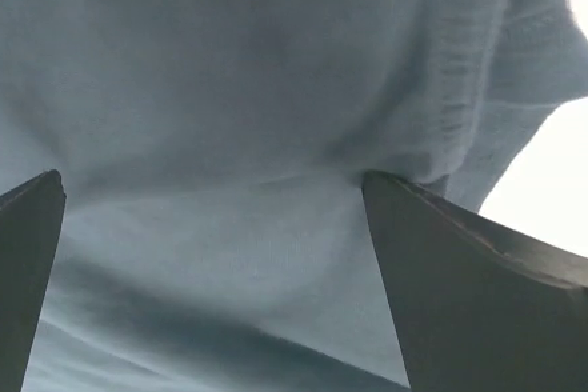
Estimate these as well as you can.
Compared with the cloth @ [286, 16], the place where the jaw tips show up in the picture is lower.
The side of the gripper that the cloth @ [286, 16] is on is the right.
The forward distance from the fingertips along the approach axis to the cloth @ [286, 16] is 0.01 m.
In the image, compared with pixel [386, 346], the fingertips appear higher.
